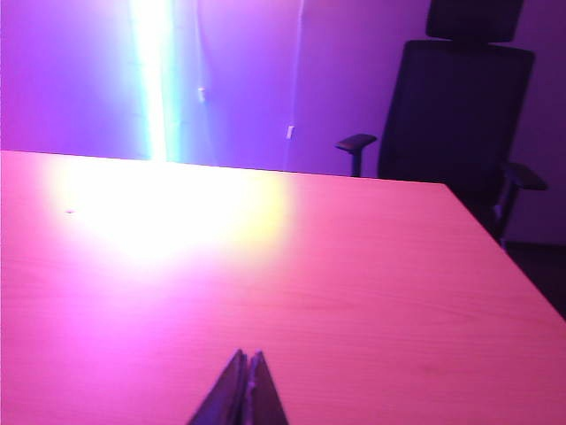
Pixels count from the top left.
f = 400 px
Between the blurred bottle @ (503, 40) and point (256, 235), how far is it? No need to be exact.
This image doesn't seem to have a blurred bottle in it.
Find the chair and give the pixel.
(460, 123)
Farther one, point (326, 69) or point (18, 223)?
Point (326, 69)
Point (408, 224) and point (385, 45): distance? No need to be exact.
132 cm
